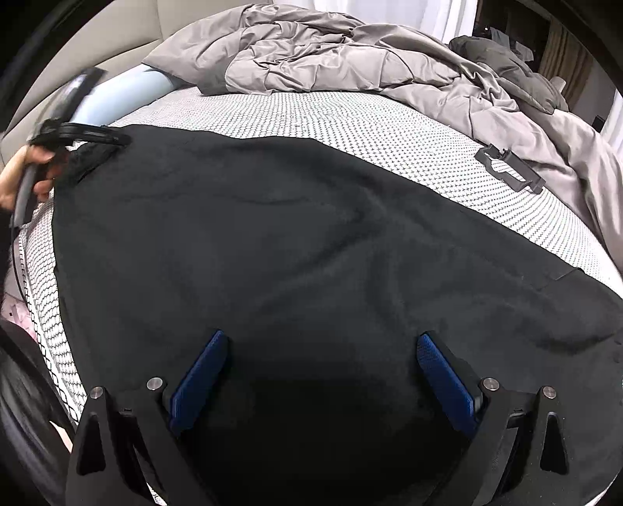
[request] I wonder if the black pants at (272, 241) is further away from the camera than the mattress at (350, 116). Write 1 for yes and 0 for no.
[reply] 0
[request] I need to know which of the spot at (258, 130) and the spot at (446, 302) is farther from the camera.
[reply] Probably the spot at (258, 130).
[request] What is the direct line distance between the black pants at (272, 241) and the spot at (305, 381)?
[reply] 8.5cm
